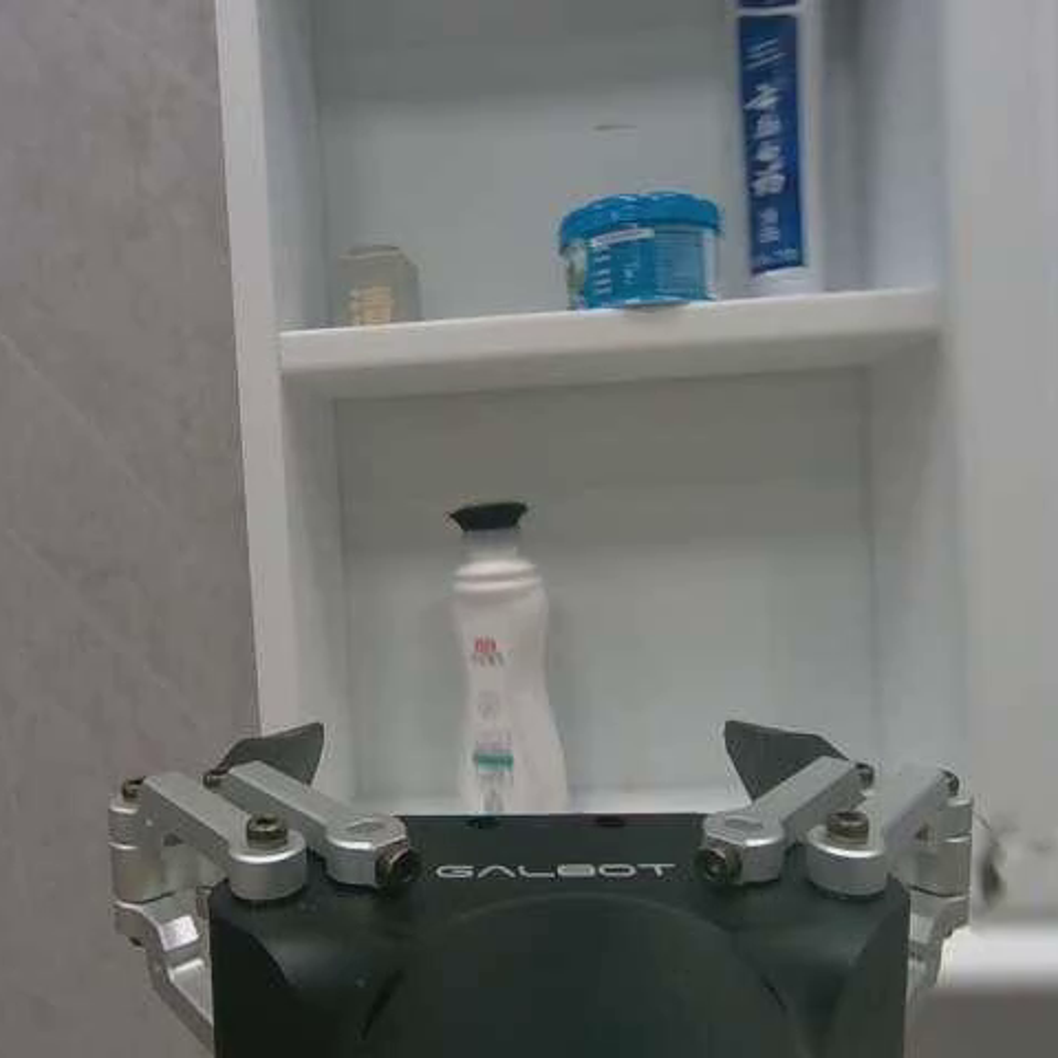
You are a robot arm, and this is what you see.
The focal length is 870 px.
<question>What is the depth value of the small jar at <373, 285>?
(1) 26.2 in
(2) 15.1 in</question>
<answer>(2) 15.1 in</answer>
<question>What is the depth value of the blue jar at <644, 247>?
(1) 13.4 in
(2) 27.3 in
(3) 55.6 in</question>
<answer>(1) 13.4 in</answer>
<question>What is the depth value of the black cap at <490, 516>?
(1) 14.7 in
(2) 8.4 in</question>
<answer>(1) 14.7 in</answer>
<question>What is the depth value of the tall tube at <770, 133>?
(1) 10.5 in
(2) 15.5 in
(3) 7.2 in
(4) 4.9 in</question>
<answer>(2) 15.5 in</answer>
